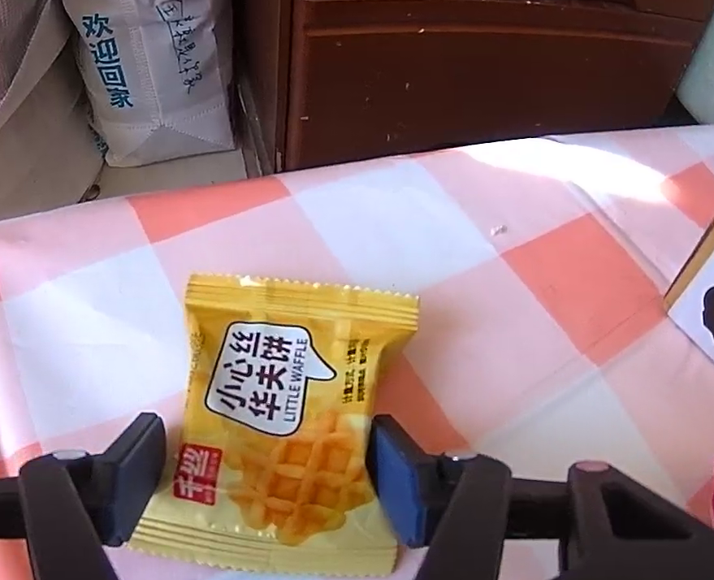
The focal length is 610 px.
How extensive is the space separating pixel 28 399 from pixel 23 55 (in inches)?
16.00

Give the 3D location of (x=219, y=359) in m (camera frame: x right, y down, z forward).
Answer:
(-0.035, 0.018, 0.152)

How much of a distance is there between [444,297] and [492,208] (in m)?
0.052

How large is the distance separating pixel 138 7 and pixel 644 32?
48.1 cm

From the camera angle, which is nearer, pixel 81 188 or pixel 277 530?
pixel 277 530

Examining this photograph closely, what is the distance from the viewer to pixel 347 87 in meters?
0.478

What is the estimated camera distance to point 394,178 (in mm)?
238

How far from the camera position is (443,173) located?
244 mm

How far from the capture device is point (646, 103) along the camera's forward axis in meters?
0.593

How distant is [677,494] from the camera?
0.562 ft

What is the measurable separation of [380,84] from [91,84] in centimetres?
29.7

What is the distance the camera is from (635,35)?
0.506 metres

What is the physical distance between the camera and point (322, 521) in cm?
13.5

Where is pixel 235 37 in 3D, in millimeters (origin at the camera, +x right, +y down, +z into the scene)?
(-120, -262, 580)

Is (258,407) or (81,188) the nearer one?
(258,407)

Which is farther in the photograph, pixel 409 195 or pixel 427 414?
pixel 409 195

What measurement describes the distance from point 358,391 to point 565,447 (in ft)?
0.242

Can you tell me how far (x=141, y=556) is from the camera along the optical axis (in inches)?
5.24

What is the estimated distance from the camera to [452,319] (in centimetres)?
20.0

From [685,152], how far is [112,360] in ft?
0.975

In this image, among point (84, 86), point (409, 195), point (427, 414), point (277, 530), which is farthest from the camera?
point (84, 86)

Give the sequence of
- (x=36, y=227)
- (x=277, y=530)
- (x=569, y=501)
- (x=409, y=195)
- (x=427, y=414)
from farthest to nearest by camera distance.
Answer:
(x=409, y=195), (x=36, y=227), (x=427, y=414), (x=277, y=530), (x=569, y=501)

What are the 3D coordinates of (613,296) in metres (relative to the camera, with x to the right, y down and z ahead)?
(0.098, 0.003, 0.216)
